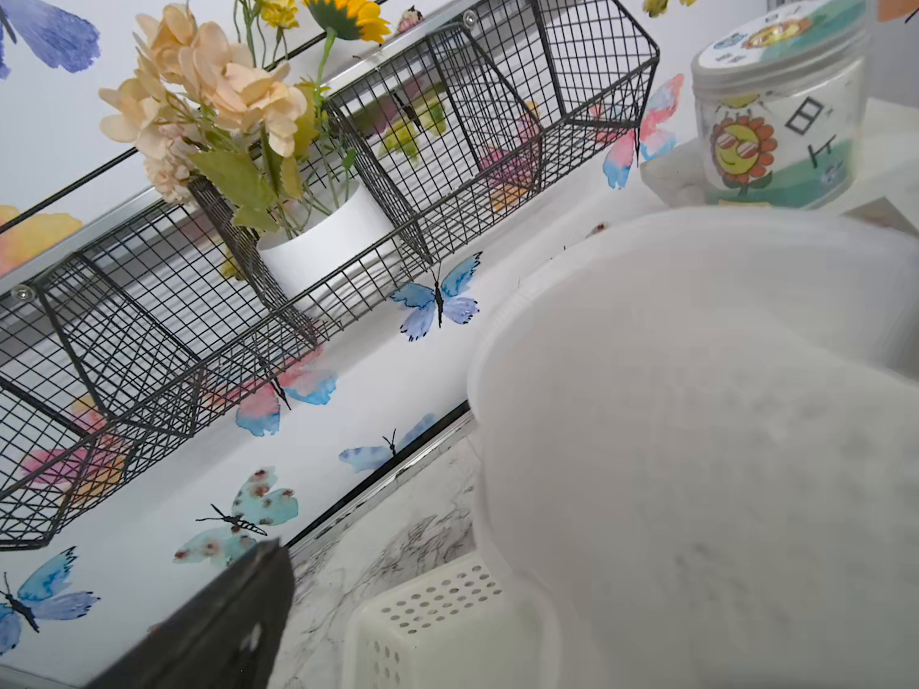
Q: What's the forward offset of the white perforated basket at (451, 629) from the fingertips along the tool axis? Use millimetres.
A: 157 mm.
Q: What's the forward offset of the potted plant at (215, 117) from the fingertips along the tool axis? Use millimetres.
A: 176 mm.
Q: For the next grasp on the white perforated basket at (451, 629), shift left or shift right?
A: Left.
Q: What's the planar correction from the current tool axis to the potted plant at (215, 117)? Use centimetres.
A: 13.8 cm to the left; 8.4 cm up.
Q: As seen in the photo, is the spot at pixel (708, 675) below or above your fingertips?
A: Below.
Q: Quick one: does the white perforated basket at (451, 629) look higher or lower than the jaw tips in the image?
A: Lower.
